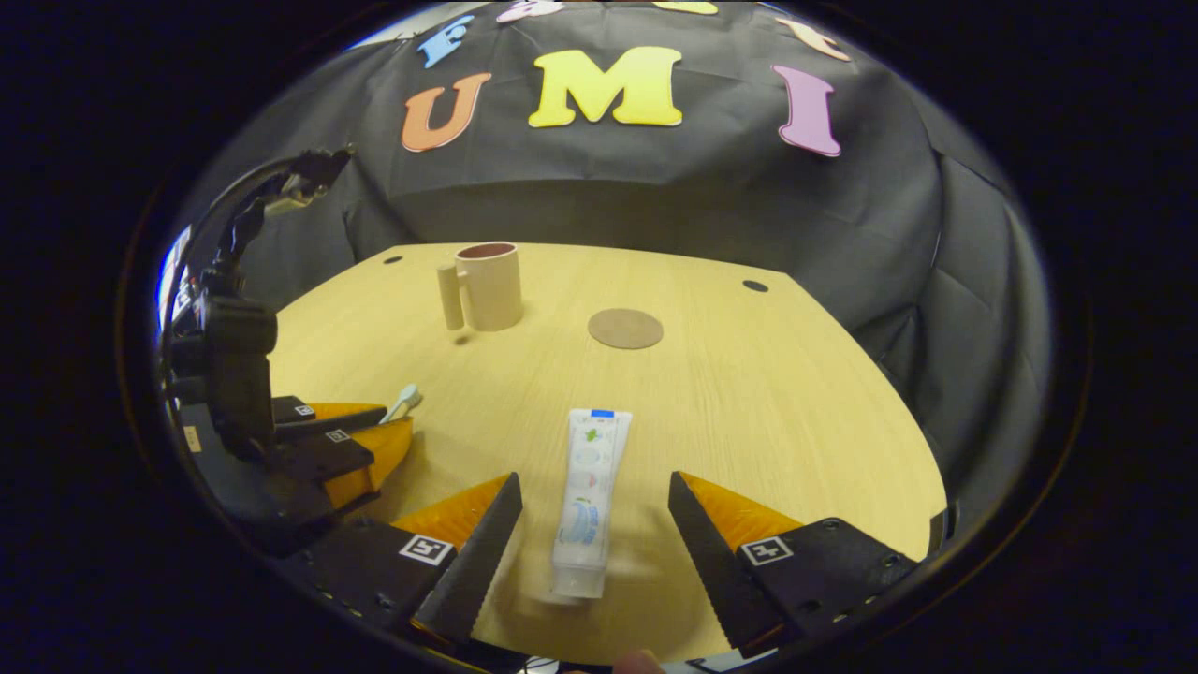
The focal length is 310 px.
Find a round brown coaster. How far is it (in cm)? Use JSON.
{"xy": [625, 329], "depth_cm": 36.9}
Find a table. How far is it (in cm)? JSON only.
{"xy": [796, 402], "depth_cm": 25.9}
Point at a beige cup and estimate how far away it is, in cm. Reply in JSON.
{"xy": [488, 285], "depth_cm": 32.2}
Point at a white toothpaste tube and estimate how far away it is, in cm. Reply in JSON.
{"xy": [591, 487], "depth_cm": 18.2}
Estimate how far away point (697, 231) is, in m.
0.603
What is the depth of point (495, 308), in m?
0.345
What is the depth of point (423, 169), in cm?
54.6
